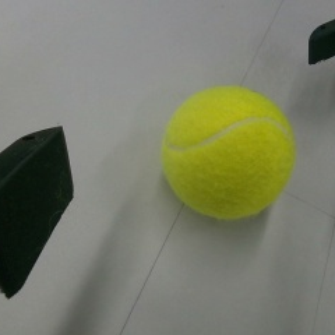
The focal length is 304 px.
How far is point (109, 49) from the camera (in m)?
0.208
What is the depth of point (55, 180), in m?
0.085
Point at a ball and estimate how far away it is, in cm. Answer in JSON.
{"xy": [229, 151], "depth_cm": 12.5}
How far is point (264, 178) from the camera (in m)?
0.129
